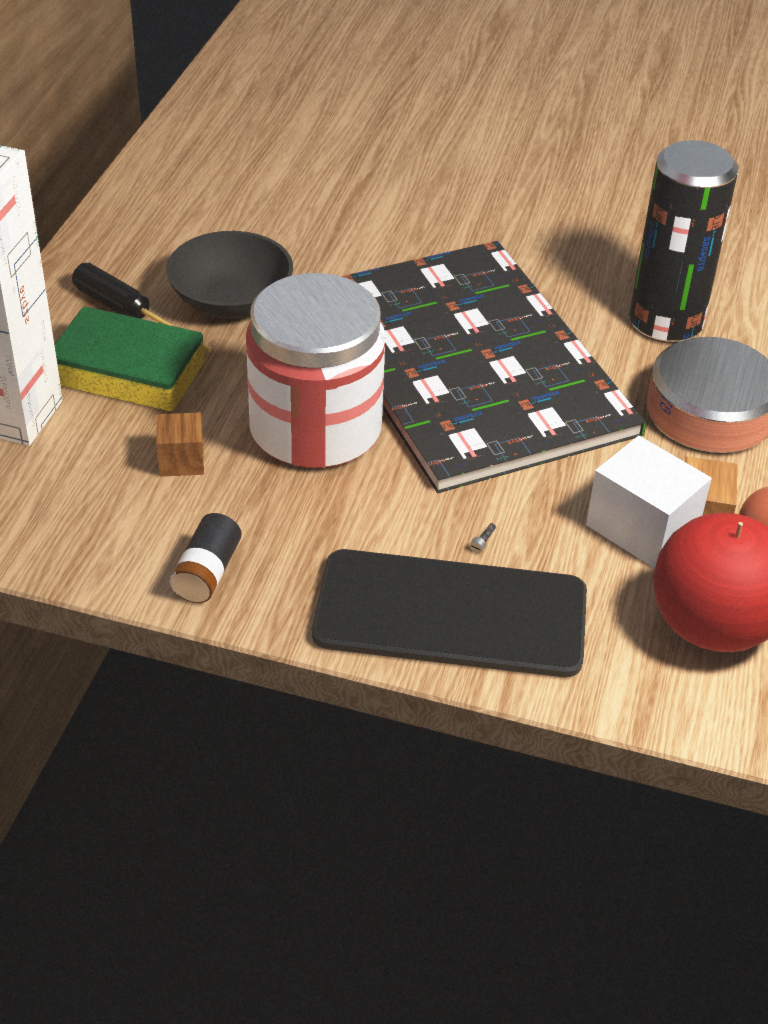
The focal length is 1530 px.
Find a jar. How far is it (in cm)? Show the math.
Location: (315, 370)
Edges: (315, 273), (315, 467)
Apparent size = 467 − 273 = 194 px
Physical size ≈ 12.1 cm
Depth = focal length × physical size ÷ apparent size = 1530 × 12.1 ÷ 194 = 95.4 cm
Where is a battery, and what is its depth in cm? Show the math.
Location: (205, 558)
Edges: (185, 598), (226, 516)
Apparent size = √((226 − 185)² + (598 − 516)²) = 92 px
Physical size ≈ 5.5 cm
Depth = focal length × physical size ÷ apparent size = 1530 × 5.5 ÷ 92 = 91.5 cm
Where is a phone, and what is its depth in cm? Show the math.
Location: (452, 613)
Edges: (319, 597), (584, 627)
Apparent size = √((584 − 319)² + (627 − 597)²) = 267 px
Physical size ≈ 15.2 cm
Depth = focal length × physical size ÷ apparent size = 1530 × 15.2 ÷ 267 = 87.1 cm
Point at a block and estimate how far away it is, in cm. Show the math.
Location: (645, 498)
Edges: (616, 543), (672, 455)
Apparent size = √((672 − 616)² + (543 − 455)²) = 104 px
Physical size ≈ 6.2 cm
Depth = focal length × physical size ÷ apparent size = 1530 × 6.2 ÷ 104 = 91.2 cm
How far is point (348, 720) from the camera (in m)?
1.999
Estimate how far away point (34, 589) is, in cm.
89.2
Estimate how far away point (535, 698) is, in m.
0.847
